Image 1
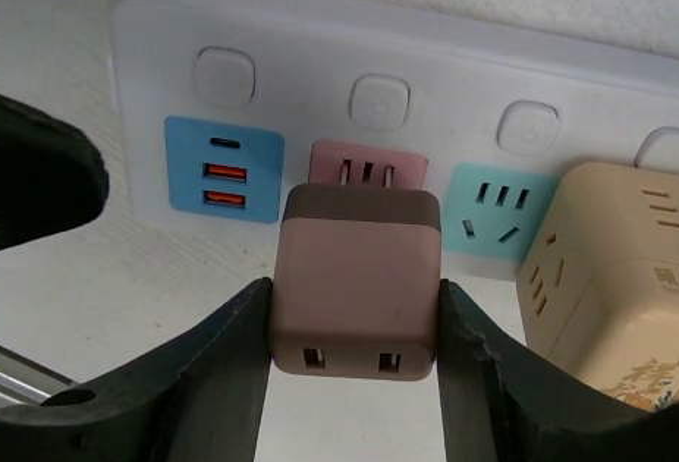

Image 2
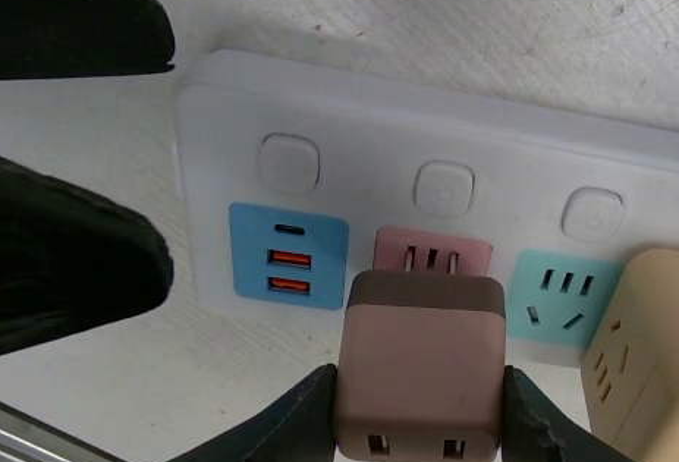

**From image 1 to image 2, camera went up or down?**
up

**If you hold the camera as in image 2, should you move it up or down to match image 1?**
down

